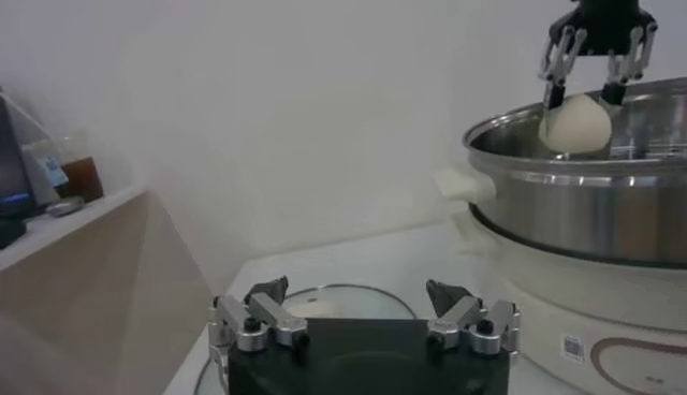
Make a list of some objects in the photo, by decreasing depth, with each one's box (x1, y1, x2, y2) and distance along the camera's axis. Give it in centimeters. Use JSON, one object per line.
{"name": "black monitor", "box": [0, 96, 35, 219], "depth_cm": 61.2}
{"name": "white electric steamer pot", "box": [435, 78, 687, 395], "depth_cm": 25.0}

